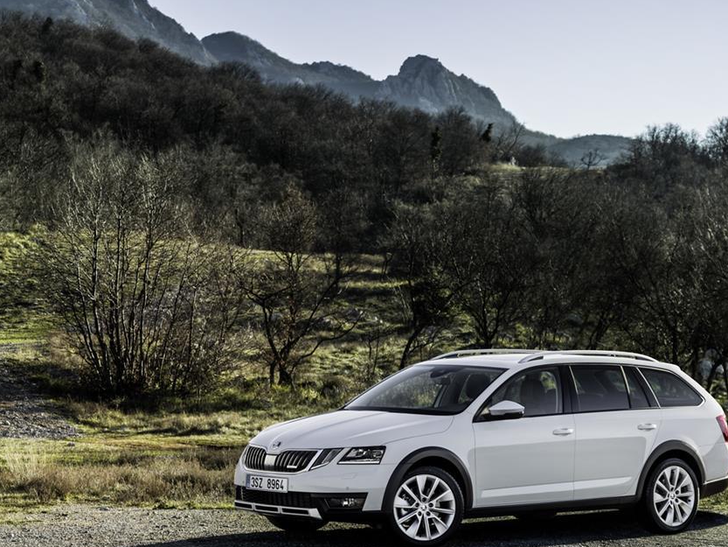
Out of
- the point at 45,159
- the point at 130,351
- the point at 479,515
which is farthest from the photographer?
the point at 45,159

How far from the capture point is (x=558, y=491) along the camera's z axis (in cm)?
1032

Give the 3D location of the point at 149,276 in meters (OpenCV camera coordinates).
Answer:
(-7.51, 0.09, 35.06)

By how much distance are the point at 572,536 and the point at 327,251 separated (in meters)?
46.9

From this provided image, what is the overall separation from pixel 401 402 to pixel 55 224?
30204 mm

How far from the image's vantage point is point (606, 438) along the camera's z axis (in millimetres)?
10658

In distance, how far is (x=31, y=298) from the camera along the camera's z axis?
51299 millimetres

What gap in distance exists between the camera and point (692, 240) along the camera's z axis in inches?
1545

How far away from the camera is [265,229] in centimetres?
4021

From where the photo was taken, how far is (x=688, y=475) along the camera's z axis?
11.2 meters

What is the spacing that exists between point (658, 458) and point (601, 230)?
3666 cm

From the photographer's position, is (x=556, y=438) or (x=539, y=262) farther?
(x=539, y=262)

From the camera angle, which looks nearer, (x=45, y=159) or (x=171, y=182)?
(x=171, y=182)

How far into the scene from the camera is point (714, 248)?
3563 centimetres

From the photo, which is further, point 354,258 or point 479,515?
point 354,258

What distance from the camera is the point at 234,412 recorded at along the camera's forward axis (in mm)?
31897

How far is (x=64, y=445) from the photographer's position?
24026mm

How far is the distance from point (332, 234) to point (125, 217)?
18.2 meters

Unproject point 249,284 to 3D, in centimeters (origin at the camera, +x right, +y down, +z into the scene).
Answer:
(-424, 42, 3731)

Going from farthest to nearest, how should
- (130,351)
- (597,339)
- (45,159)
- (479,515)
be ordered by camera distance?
1. (45,159)
2. (597,339)
3. (130,351)
4. (479,515)

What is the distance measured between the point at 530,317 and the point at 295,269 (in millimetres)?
10973

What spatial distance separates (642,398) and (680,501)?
3.89ft

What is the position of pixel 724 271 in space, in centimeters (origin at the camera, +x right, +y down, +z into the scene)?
(1205, -5, 3458)
